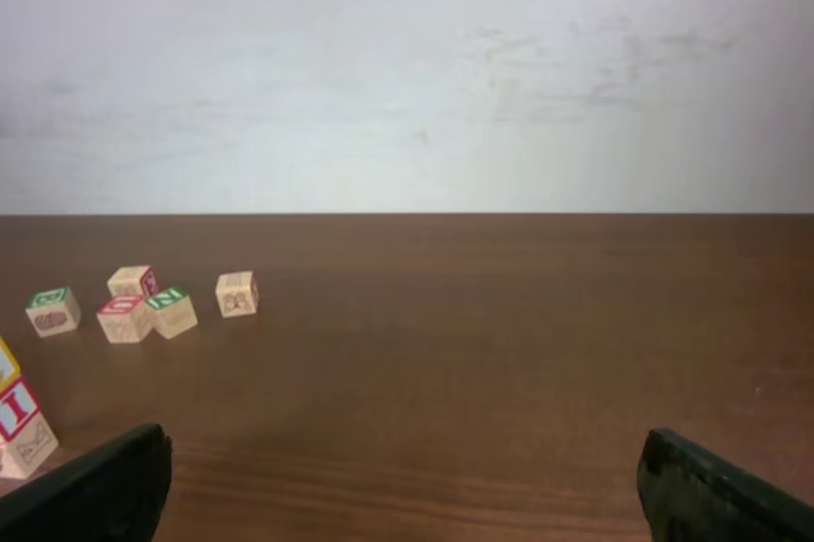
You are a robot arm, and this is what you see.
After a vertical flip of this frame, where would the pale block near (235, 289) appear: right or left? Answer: left
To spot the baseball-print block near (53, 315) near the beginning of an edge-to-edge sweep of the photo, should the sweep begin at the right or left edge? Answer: left
